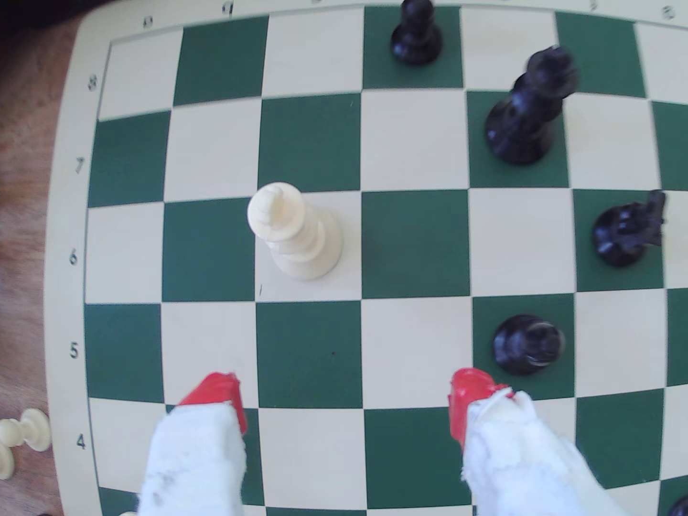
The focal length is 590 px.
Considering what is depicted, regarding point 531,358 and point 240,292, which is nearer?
point 531,358

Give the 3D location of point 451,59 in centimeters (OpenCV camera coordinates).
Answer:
(3.9, -7.4, 20.6)

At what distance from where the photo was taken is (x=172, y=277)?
208 millimetres

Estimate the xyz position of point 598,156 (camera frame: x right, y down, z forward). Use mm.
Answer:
(92, -38, 197)

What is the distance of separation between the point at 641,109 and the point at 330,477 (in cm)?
18.0

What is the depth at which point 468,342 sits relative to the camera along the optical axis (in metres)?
0.20

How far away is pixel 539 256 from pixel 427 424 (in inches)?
2.74

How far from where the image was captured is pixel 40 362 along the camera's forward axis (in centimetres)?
21.1

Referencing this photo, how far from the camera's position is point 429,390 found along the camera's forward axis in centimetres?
19.4

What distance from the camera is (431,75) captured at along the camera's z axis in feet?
0.68

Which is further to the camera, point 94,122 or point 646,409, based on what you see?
point 94,122

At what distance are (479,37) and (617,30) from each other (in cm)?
6.0

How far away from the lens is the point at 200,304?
206mm

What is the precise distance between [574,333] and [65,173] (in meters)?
0.21

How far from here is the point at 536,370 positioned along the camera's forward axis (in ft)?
0.58

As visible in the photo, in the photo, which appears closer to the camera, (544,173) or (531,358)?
(531,358)

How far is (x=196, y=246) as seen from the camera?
0.21 m

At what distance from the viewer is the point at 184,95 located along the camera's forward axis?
21.6 centimetres

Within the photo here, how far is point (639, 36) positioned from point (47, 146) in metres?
0.26

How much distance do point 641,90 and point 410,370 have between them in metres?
0.14

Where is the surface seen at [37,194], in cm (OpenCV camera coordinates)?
(-13.6, -2.8, 22.1)
